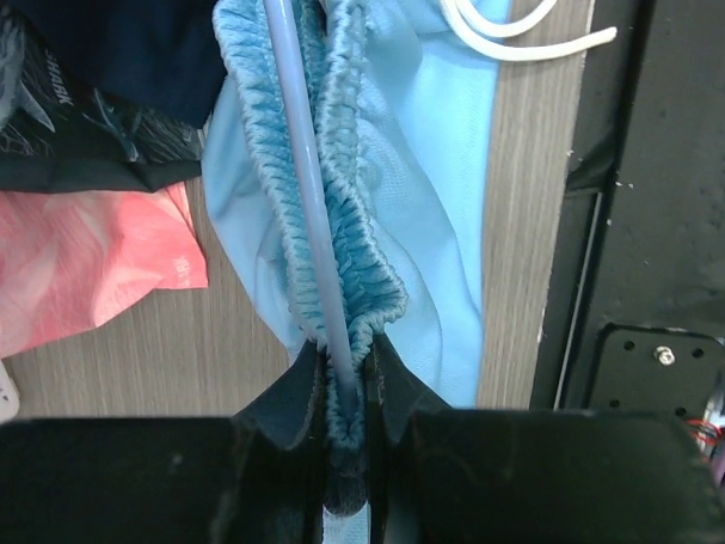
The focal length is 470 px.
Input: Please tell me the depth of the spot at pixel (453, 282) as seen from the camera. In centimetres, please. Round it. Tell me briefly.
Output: The spot at pixel (453, 282) sits 25 cm from the camera.
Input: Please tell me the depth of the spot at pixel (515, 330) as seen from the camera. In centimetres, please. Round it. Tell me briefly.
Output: The spot at pixel (515, 330) sits 30 cm from the camera.
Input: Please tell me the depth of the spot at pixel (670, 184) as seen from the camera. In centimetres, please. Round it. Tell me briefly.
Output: The spot at pixel (670, 184) sits 27 cm from the camera.
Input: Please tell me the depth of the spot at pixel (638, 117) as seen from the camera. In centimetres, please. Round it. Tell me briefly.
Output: The spot at pixel (638, 117) sits 26 cm from the camera.
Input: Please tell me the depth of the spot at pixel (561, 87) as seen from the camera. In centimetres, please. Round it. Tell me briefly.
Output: The spot at pixel (561, 87) sits 26 cm from the camera.
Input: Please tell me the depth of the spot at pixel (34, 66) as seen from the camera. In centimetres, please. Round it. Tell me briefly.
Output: The spot at pixel (34, 66) sits 20 cm from the camera.
